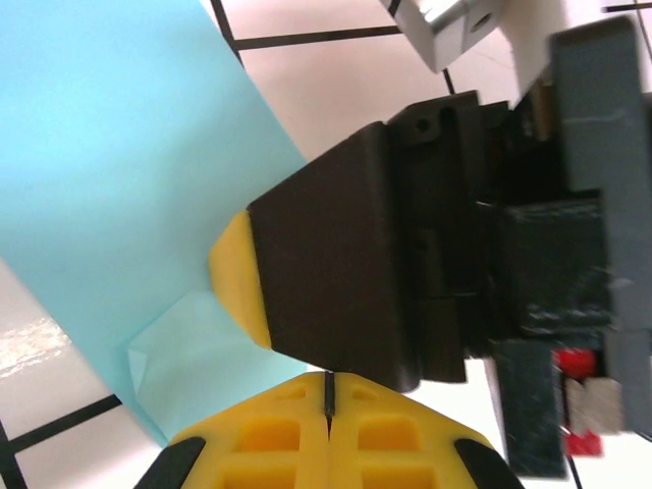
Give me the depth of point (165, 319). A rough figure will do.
5 inches

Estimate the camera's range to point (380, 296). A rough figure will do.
3 inches

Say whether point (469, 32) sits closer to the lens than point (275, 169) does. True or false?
True

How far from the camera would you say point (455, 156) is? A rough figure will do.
3 inches

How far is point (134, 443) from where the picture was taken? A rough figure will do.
5 inches

